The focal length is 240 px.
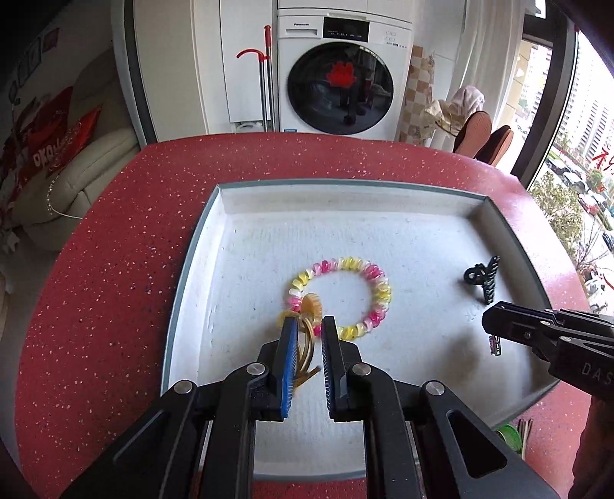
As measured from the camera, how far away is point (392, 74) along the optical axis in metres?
0.786

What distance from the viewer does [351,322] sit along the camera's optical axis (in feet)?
0.505

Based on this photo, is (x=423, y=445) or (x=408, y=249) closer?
(x=423, y=445)

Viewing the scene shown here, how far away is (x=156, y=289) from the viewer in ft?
0.550

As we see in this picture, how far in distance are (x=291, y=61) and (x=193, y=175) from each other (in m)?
0.924

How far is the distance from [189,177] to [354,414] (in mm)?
307

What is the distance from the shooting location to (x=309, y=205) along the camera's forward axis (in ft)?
0.700

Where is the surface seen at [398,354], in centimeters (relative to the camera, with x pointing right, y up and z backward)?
(5.8, -6.1, -14.0)

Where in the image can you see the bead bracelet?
(340, 298)

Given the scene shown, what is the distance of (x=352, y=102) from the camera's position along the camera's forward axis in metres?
0.915

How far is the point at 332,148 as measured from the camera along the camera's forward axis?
310 mm

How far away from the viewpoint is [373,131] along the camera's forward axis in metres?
1.043

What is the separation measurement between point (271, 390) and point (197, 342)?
0.088m

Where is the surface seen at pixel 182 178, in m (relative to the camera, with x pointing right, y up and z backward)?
(-0.167, 0.111, -0.265)

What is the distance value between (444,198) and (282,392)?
0.765ft

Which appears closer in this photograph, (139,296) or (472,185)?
(139,296)

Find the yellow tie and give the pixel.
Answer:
[308, 336]

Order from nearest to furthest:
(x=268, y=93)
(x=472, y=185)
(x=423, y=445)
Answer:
(x=423, y=445), (x=472, y=185), (x=268, y=93)

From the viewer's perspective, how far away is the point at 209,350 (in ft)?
0.457
